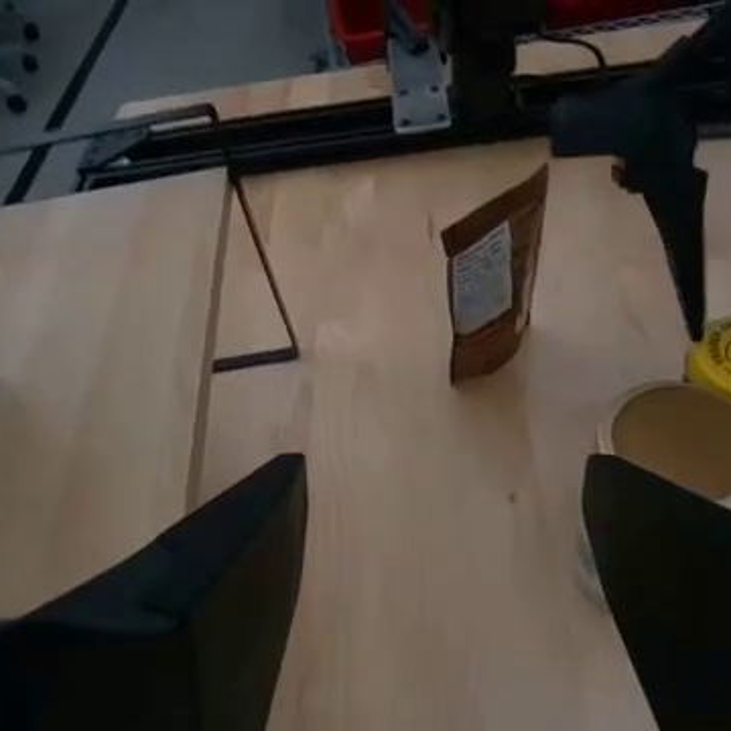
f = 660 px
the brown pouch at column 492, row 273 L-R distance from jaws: right 5 cm
